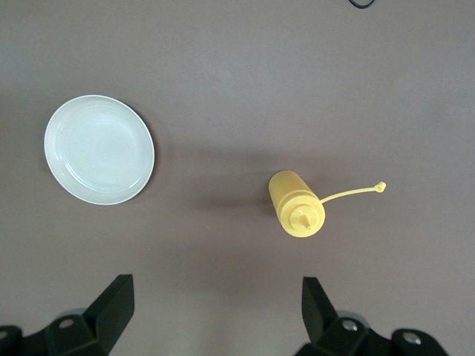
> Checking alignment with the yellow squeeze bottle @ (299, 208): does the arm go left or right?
right
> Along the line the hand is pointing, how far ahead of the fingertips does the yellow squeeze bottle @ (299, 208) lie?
0.220 m
